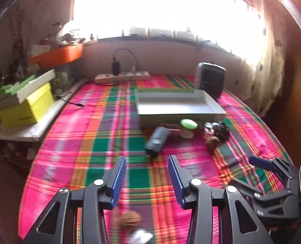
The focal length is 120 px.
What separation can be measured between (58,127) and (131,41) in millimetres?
541

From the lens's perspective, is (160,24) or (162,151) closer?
(162,151)

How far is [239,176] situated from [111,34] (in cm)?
77.7

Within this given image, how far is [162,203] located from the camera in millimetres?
151

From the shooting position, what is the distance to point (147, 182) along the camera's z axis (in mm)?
181

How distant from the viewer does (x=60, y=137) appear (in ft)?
0.79

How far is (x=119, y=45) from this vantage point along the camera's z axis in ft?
1.79

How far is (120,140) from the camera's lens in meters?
0.25

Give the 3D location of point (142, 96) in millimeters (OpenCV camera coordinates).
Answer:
(-27, -83, 392)

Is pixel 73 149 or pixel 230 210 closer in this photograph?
pixel 230 210

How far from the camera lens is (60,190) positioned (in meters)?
0.06

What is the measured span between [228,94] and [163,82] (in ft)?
1.12

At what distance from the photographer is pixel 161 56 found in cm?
60.6

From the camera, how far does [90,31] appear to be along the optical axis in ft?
1.56

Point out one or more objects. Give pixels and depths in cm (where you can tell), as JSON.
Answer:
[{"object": "black heater", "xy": [210, 80], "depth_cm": 39.2}, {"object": "power strip", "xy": [122, 77], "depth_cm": 52.7}, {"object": "walnut", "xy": [212, 142], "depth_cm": 22.6}, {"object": "white scrap", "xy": [140, 237]}, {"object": "green-capped white jar", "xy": [188, 128], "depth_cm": 24.8}, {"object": "black cylinder", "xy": [157, 140], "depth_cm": 22.5}]

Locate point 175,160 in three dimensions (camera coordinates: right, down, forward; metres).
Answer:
(0.023, 0.035, 0.105)

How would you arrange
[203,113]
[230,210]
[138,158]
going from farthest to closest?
[203,113] > [138,158] > [230,210]

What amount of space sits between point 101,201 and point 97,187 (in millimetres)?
11
